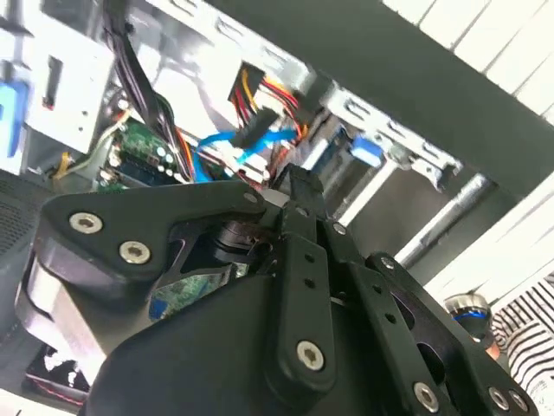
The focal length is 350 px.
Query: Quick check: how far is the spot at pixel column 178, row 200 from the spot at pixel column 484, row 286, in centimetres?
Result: Straight line: 47.6 centimeters.
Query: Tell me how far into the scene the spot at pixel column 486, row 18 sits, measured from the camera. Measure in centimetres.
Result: The camera is 29.2 centimeters from the spot at pixel column 486, row 18.
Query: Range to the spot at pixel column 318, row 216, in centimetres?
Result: It's about 13.7 centimeters away.
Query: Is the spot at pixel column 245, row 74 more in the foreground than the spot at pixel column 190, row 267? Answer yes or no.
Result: no
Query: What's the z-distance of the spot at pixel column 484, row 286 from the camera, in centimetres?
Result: The depth is 44.7 centimeters.
